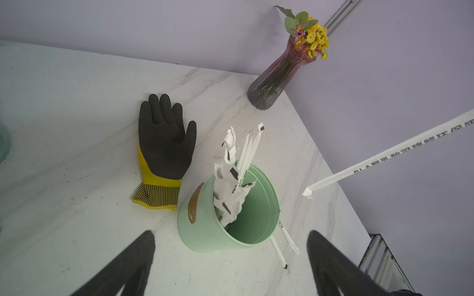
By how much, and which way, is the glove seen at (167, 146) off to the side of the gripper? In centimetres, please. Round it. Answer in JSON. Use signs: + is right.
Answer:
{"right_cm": -14}
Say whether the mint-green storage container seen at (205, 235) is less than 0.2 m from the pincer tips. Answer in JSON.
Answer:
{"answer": true}
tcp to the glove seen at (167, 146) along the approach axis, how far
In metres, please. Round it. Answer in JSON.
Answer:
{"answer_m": 0.24}
